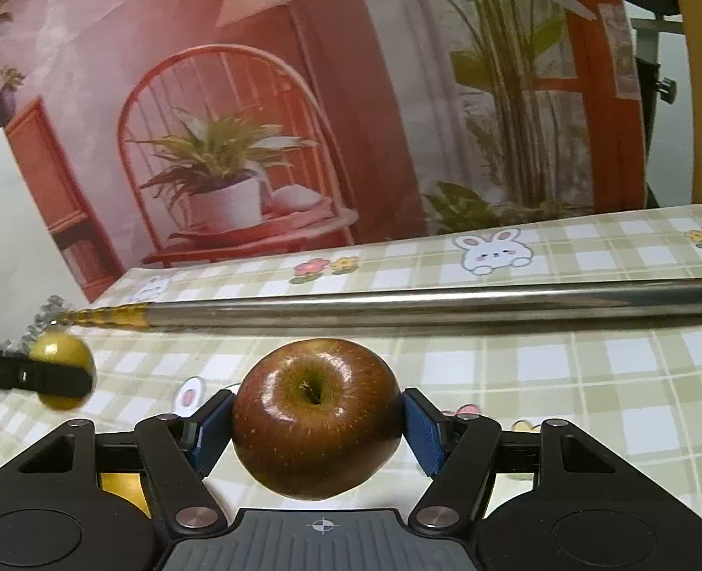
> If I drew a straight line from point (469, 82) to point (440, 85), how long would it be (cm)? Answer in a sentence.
I get 4.3 cm.
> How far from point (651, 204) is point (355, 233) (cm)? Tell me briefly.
About 73.9 cm apart.
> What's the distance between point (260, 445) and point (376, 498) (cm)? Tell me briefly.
Roughly 12.2 cm.
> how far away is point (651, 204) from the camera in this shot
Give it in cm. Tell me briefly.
Somewhere near 78.3 cm.
